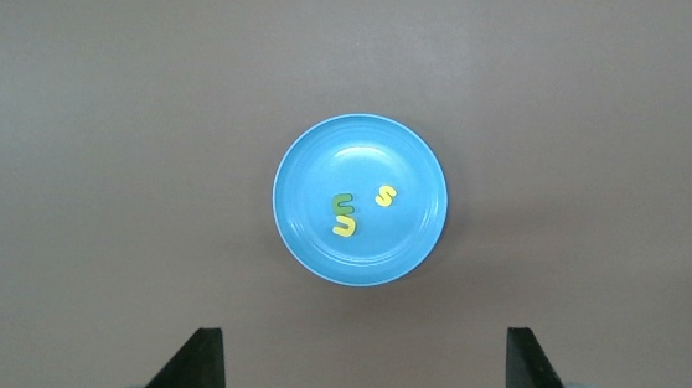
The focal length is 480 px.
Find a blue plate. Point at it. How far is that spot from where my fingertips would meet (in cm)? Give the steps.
Where the fingertips would meet: pixel (366, 338), depth: about 16.4 cm
Blue plate: pixel (361, 145), depth: about 55.9 cm
Ahead = object depth - fingertip depth = 55.9 - 16.4 = 39.5 cm
Right of the fingertips: about -3.1 cm
Down from the fingertips: about -7.5 cm
Straight-line distance = sqrt(ahead^2 + right^2 + down^2) = sqrt(39.5^2 + (-3.1)^2 + (-7.5)^2) = 40.3 cm
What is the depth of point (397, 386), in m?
0.585
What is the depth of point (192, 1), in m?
0.559
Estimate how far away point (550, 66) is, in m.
0.553
